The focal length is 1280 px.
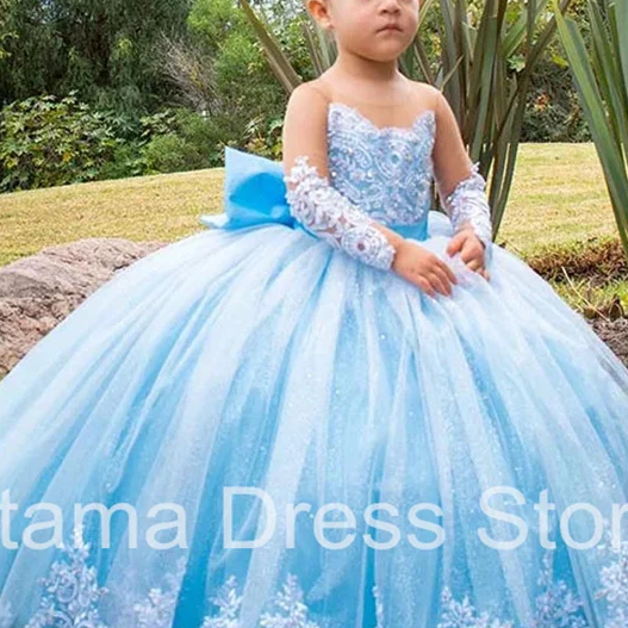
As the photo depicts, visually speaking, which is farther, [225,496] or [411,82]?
[411,82]

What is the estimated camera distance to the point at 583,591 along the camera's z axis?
2.31 m

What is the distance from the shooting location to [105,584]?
7.64 feet

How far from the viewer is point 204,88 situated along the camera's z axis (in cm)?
1914

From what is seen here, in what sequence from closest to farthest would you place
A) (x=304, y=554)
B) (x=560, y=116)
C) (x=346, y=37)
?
(x=304, y=554), (x=346, y=37), (x=560, y=116)

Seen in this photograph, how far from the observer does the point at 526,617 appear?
86.1 inches

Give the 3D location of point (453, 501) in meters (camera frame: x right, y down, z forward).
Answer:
(0.24, 0.32, 2.23)

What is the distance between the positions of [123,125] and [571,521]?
17719 millimetres

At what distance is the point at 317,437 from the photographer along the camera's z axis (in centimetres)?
226

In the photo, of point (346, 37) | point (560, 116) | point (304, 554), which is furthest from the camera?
point (560, 116)

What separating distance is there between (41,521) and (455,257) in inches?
38.0

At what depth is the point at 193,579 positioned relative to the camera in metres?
2.30

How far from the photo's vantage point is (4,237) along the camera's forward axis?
37.2ft

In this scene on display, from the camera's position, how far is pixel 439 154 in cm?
278

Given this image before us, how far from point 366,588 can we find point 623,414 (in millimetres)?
636

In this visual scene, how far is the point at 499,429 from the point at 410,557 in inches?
11.5

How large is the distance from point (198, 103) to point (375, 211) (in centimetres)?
1703

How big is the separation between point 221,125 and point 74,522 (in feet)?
51.3

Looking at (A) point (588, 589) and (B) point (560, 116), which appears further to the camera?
(B) point (560, 116)

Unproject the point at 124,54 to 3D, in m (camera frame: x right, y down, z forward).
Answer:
(-2.98, -4.09, 20.02)

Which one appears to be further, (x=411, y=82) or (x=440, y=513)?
(x=411, y=82)

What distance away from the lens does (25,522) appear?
240 centimetres

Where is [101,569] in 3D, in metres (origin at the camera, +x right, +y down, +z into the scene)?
(-0.39, 0.47, 2.36)
